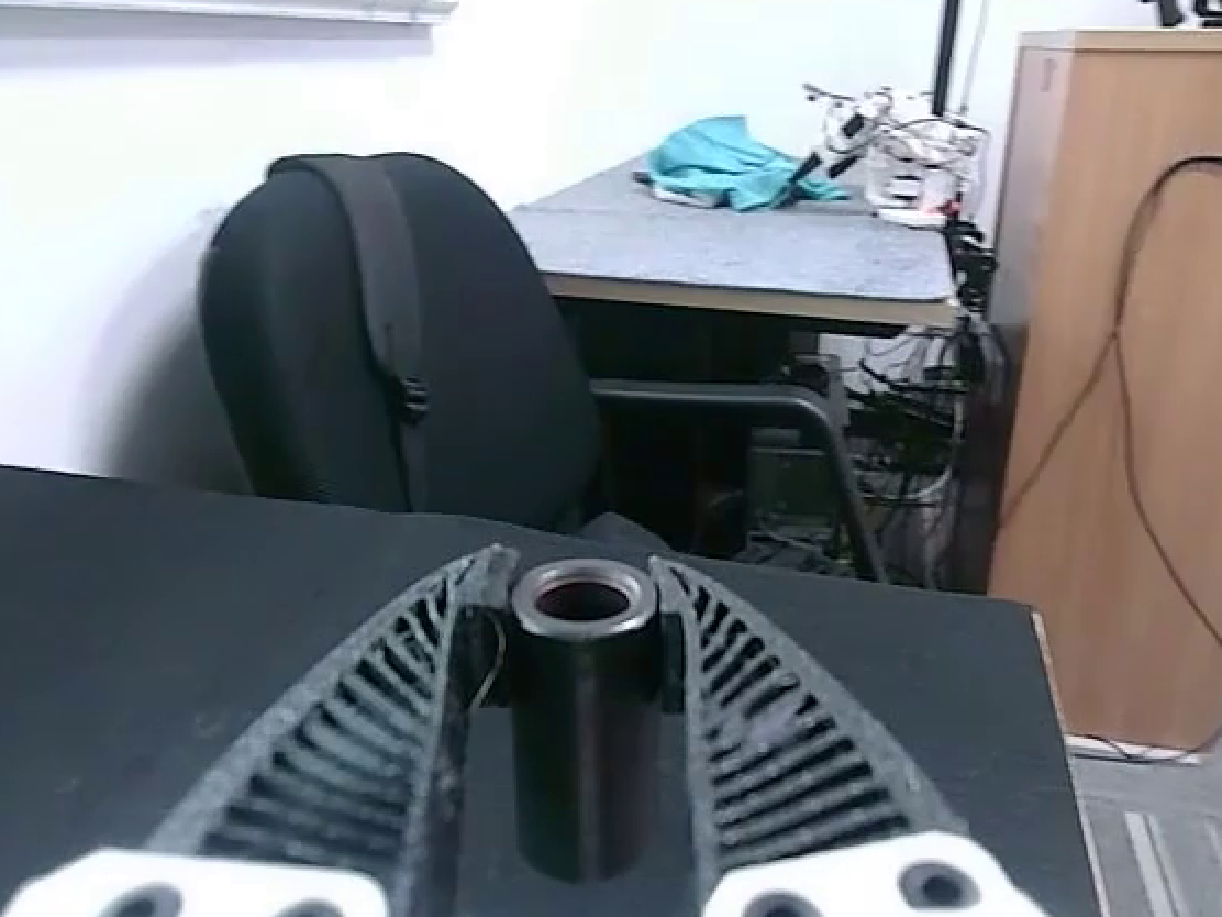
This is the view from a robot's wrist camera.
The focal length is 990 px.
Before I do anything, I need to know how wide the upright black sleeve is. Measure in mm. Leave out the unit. 18
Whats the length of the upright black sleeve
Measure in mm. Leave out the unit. 42
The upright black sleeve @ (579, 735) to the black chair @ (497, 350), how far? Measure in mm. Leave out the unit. 804
